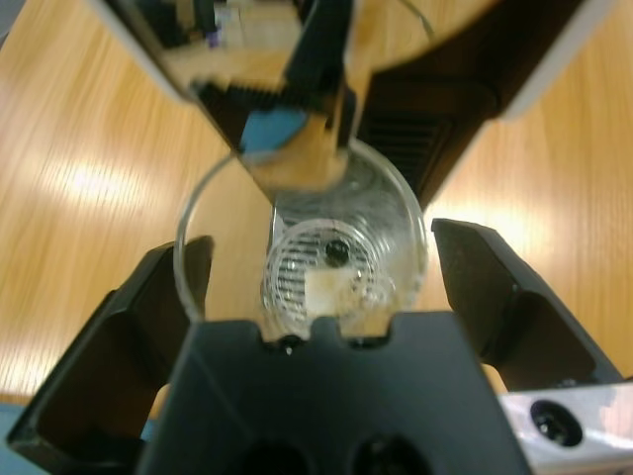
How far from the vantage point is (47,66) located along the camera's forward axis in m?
0.257

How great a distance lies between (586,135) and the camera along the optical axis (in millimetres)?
192

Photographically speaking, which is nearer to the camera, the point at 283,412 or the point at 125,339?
the point at 283,412

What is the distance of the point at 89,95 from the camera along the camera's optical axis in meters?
0.243

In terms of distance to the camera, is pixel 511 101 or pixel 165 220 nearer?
pixel 511 101

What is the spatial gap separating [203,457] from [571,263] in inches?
8.54

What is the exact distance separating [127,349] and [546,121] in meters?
0.262

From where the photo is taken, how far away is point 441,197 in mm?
193

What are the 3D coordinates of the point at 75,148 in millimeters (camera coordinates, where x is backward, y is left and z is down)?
(-233, 199, -87)

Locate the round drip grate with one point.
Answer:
(296, 271)

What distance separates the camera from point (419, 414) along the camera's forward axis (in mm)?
43

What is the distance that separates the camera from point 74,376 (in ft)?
0.193

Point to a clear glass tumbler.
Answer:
(397, 213)

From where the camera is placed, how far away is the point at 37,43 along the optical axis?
0.266m

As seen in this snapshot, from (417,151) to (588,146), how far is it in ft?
0.574

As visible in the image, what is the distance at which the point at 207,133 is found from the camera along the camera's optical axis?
221mm

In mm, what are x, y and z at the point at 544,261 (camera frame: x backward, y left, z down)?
(-178, -135, 3)

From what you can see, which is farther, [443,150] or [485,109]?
[443,150]

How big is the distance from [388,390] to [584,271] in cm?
19.6
